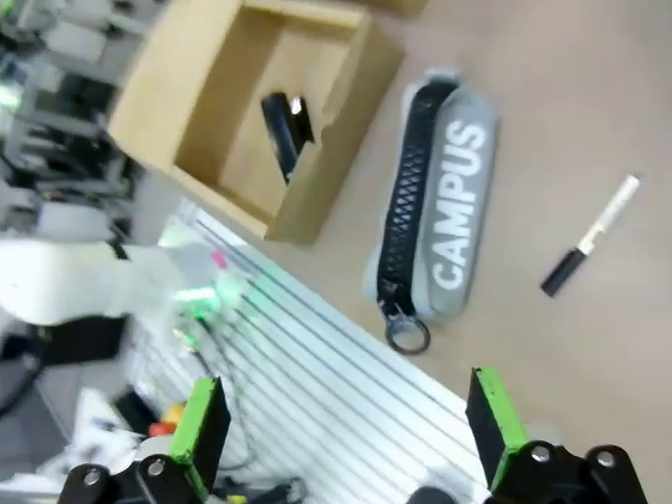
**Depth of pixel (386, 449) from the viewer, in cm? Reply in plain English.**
I'd say 59.2 centimeters.

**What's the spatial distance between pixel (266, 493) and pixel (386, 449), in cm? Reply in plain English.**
Approximately 18.5 centimeters.

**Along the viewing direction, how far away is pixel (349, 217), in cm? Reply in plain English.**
Looks like 47.5 centimeters.

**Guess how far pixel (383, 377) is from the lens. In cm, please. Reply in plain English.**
Looks like 60.2 centimeters.

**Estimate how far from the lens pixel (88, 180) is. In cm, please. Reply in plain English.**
Approximately 206.5 centimeters.

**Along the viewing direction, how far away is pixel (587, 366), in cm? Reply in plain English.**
Somewhere near 34.2 centimeters.

